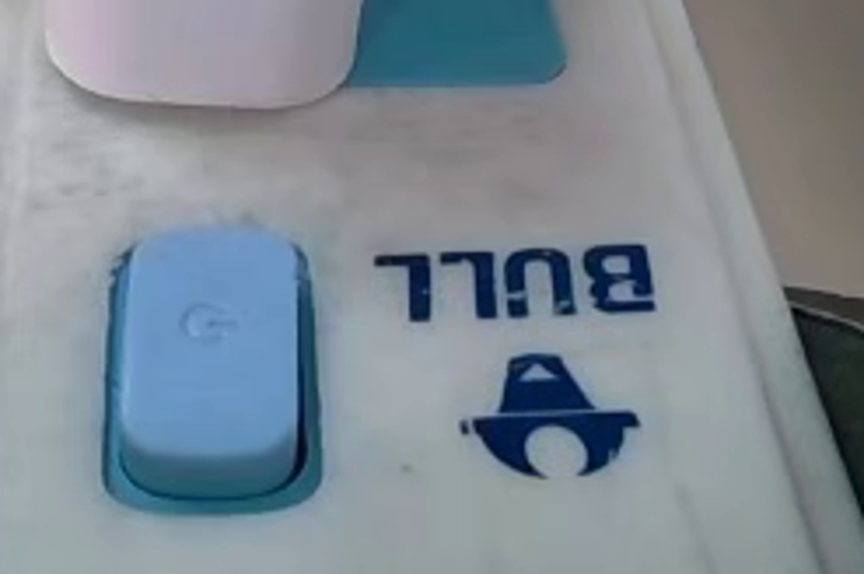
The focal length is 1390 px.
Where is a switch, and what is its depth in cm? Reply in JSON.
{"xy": [208, 369], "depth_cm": 8.1}
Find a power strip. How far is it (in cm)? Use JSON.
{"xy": [557, 554], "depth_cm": 7.7}
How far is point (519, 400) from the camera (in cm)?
8.3
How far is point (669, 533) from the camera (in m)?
0.077
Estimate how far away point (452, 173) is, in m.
0.096
